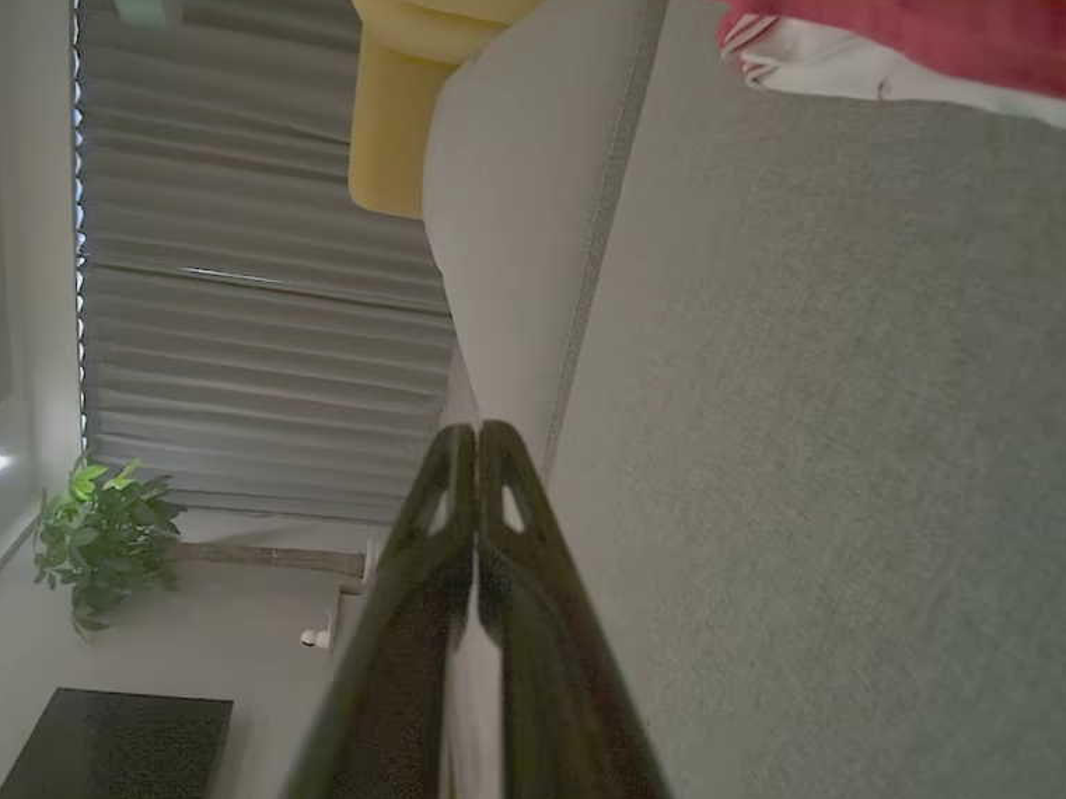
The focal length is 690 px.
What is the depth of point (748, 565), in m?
0.21
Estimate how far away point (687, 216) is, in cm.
28.7
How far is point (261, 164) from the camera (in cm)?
350.2
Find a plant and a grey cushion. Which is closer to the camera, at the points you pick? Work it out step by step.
Plant: pixel (109, 517), depth ≈ 332.0 cm
Grey cushion: pixel (956, 485), depth ≈ 14.7 cm
Depths: 14.7 < 332.0
Answer: grey cushion
